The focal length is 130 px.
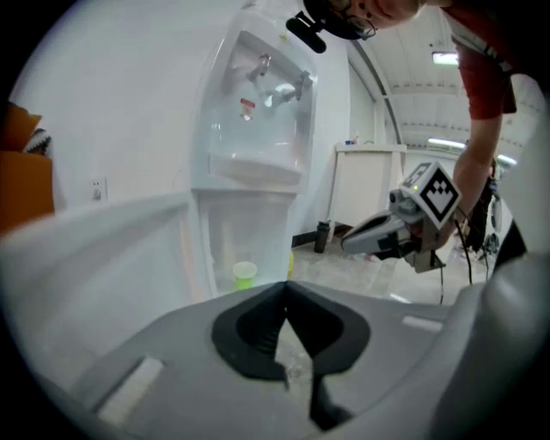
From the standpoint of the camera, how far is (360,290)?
0.560m

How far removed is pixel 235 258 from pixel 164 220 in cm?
34.8

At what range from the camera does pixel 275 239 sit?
1.432ft

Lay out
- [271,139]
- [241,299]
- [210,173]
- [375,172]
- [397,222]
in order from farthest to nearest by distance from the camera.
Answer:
[375,172] > [271,139] > [210,173] > [397,222] > [241,299]

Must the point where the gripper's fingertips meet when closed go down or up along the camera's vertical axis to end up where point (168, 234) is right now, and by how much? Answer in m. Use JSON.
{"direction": "up", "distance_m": 0.030}

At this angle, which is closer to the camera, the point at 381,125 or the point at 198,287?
the point at 198,287

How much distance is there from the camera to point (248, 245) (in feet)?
1.542

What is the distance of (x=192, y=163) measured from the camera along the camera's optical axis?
16.1 cm

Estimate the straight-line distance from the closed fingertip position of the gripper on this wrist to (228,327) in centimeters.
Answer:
6.9

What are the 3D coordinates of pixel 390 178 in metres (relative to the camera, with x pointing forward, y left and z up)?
(0.727, -0.774, 0.283)

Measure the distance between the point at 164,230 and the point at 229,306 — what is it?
0.539 ft

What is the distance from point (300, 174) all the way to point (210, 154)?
204mm

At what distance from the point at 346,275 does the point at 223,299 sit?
79.0 cm

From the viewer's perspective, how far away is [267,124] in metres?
0.262

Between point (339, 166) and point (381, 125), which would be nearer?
point (339, 166)

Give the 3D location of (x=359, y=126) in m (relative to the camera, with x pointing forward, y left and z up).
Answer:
(1.116, -0.873, 1.010)

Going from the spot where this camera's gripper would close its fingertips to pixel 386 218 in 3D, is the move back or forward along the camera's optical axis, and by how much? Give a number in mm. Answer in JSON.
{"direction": "forward", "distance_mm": 66}

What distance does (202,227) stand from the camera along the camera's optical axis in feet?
0.767

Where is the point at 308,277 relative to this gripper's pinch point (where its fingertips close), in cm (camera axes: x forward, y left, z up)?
(52.9, -14.4, -25.5)

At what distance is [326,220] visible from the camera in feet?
3.507

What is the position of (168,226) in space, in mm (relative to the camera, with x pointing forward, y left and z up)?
(155, 163, -12)

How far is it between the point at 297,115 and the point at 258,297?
0.422m

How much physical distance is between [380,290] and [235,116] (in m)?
0.933

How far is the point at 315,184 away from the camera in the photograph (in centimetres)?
87.2

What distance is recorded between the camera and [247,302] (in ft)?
0.231

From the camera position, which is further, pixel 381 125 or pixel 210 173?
pixel 381 125

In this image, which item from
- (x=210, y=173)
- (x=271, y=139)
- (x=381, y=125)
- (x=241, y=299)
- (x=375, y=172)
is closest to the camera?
(x=241, y=299)
